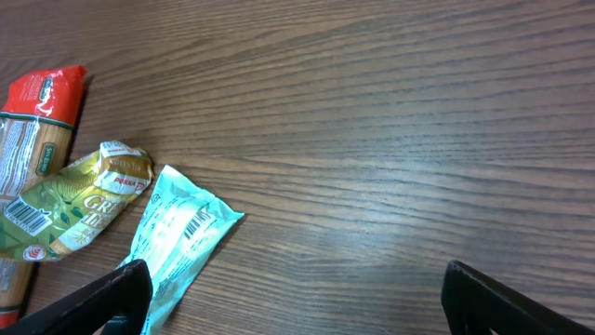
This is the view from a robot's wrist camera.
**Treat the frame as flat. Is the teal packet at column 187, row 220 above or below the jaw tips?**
Above.

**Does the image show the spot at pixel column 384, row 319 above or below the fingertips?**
Below.

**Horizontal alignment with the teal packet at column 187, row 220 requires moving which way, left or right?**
Left.

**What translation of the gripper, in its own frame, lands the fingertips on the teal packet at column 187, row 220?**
Left: 85 mm; down: 65 mm; forward: 124 mm.

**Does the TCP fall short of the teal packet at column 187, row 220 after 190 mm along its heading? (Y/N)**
N.

